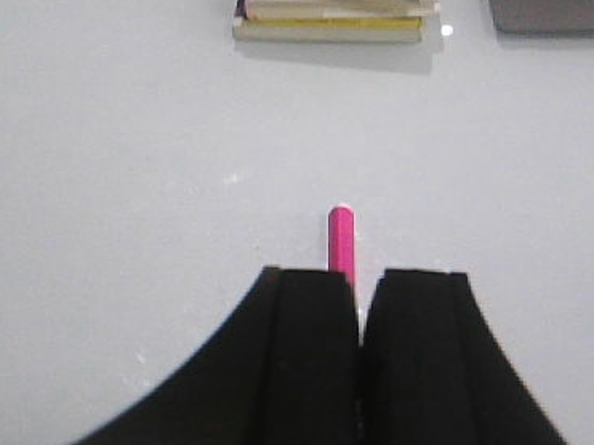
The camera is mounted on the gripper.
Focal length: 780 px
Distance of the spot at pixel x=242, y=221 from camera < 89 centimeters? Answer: yep
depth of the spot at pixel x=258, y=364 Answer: approx. 9.3 centimeters
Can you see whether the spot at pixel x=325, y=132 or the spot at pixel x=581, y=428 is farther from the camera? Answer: the spot at pixel x=325, y=132
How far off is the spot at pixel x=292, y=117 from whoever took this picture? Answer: approx. 57.3 centimeters
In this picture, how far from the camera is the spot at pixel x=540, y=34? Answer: approx. 61.8 centimeters
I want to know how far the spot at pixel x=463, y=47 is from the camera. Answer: approx. 61.4 centimeters
